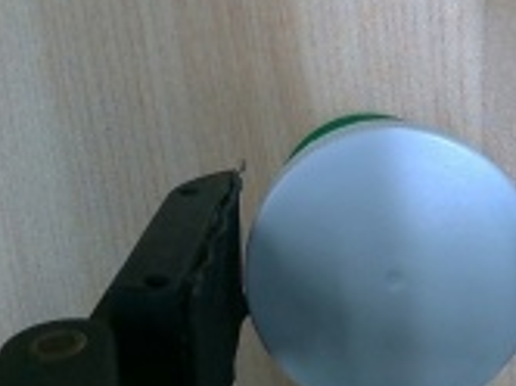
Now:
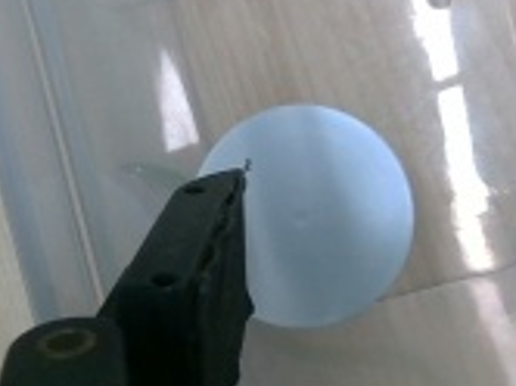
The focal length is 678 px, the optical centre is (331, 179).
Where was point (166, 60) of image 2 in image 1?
out of view
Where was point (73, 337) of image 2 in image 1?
on the gripper
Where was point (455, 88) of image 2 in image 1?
out of view
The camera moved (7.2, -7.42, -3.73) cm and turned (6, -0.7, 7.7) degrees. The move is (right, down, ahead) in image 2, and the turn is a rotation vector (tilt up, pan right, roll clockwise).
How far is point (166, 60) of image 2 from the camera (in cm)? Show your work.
In image 1: out of view, so can't triangulate
Depth by eye ≈ 17.5 cm
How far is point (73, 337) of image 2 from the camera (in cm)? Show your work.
In image 1: it moves with the camera, so can't triangulate
Depth by eye ≈ 6.9 cm
